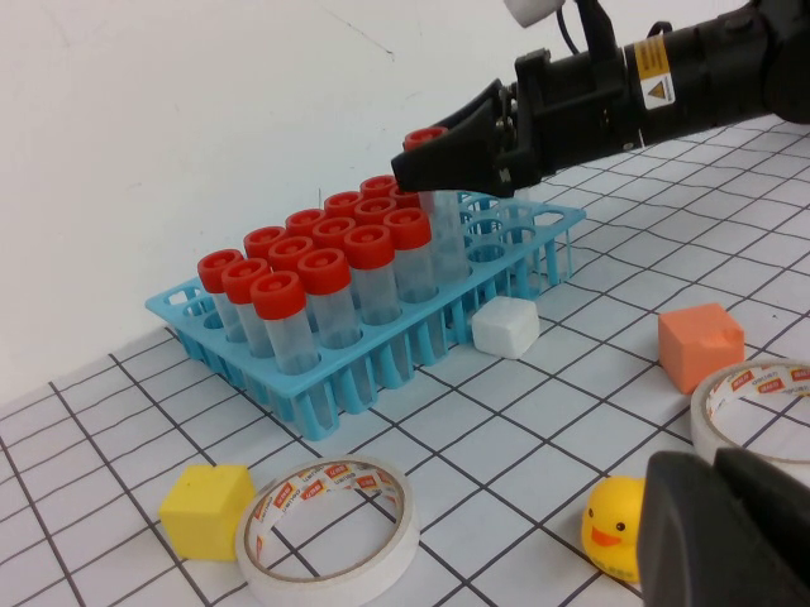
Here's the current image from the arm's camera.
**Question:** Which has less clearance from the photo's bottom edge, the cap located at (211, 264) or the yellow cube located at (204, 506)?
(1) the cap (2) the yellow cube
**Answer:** 2

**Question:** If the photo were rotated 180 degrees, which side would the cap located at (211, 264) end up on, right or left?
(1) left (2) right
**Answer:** 2

